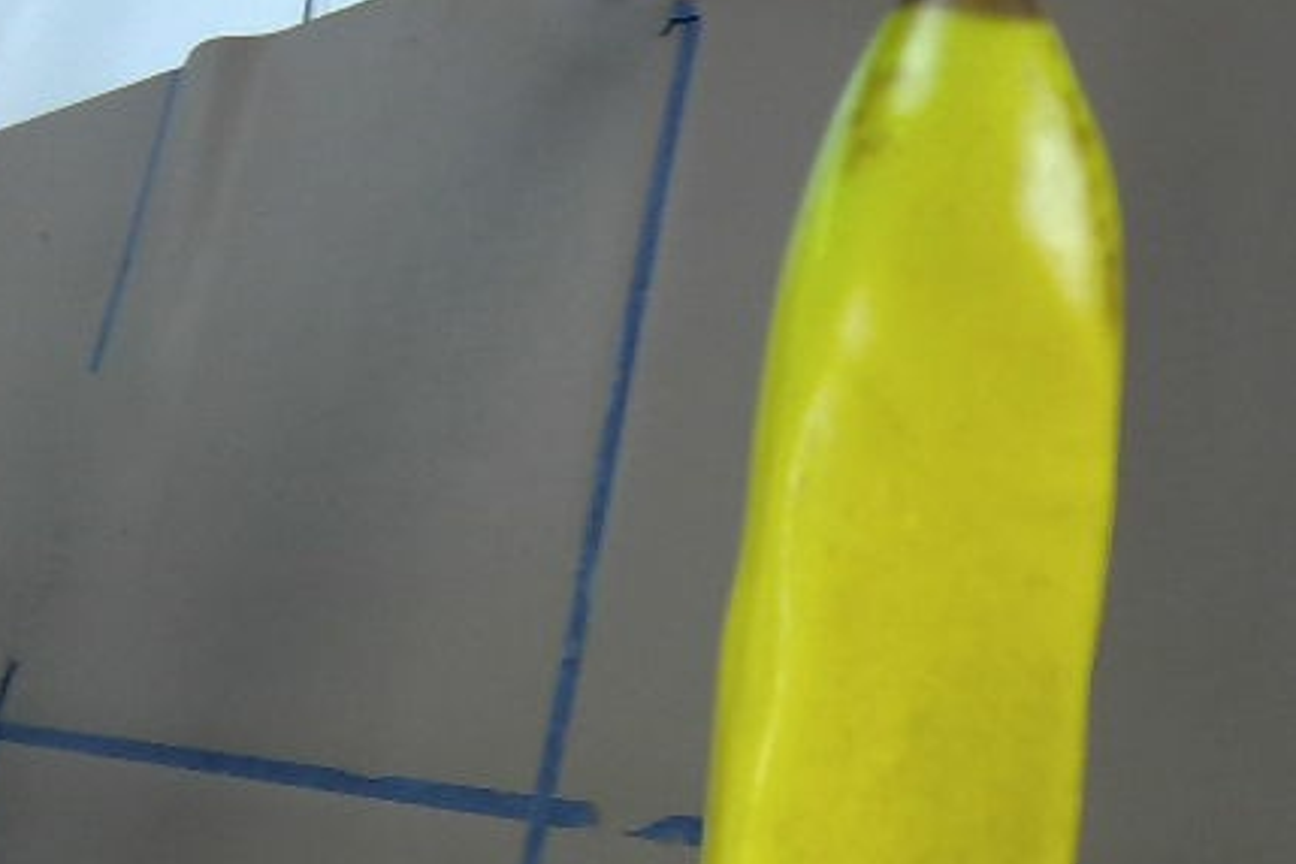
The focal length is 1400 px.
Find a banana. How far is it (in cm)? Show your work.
Position in the image: (922, 569)
Edges: (725, 636), (1092, 665)
Apparent size = √((1092 − 725)² + (665 − 636)²) = 368 px
Actual size ≈ 3.0 cm
Distance from the camera = focal length × actual size ÷ apparent size = 1400 × 3.0 ÷ 368 = 11.4 cm
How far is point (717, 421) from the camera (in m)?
0.513
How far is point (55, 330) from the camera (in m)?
0.825
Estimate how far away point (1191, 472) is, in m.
0.405
